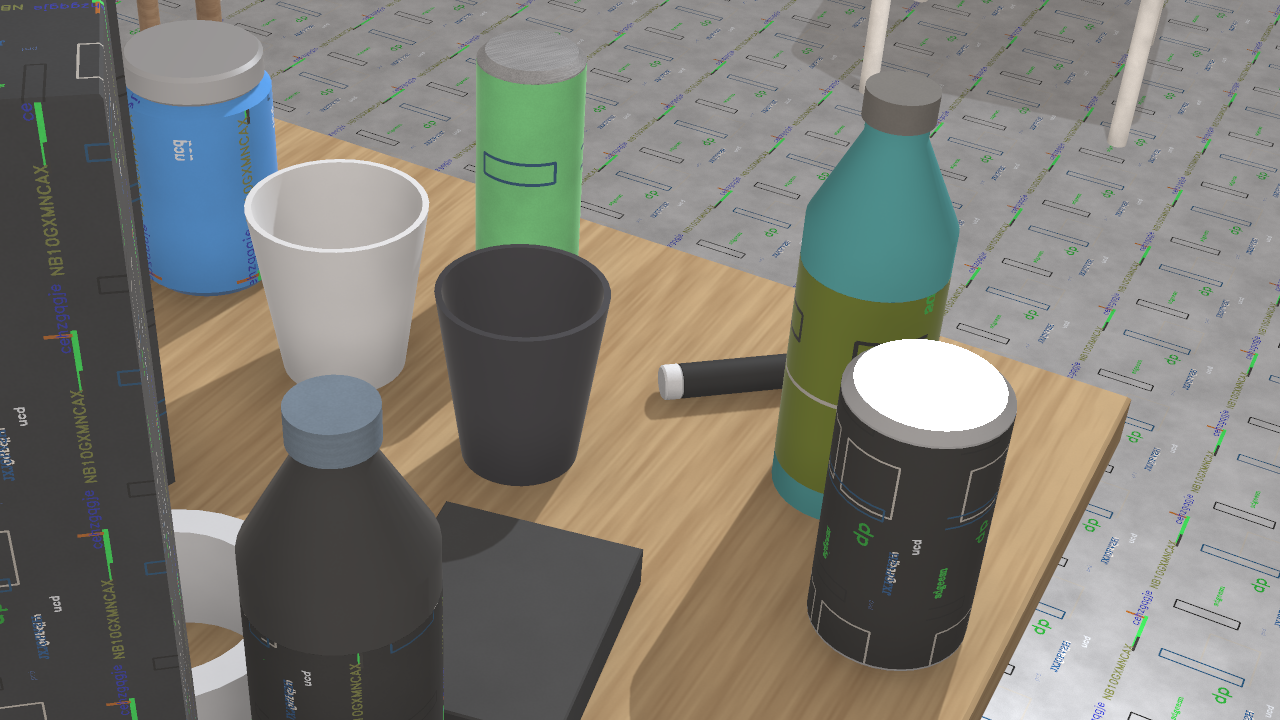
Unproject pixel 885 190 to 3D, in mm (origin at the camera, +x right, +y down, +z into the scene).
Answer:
(97, -67, 689)

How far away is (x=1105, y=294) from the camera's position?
225.8 centimetres

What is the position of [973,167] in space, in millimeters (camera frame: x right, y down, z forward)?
(479, -276, 2513)

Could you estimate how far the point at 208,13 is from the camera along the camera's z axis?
198.7 centimetres

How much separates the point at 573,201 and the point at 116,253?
49.2 cm

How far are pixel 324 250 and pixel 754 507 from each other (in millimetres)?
221

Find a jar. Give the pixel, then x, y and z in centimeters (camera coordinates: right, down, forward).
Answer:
[199, 150], at (-21.0, -10.0, 83.5)

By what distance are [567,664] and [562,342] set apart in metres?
0.138

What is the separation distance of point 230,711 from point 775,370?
32.8 cm

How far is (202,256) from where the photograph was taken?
2.850 feet

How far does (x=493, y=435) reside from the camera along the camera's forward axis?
0.763 m

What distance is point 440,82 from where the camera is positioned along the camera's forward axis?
2632 mm

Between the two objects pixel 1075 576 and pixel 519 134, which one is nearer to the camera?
pixel 519 134

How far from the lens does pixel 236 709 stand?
62.1cm

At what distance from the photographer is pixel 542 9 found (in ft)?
9.395

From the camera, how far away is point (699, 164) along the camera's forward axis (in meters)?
2.474

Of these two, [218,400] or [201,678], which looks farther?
[218,400]

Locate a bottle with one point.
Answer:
(864, 270)

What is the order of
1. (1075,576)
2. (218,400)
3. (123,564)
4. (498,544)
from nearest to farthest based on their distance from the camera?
1. (123,564)
2. (498,544)
3. (218,400)
4. (1075,576)
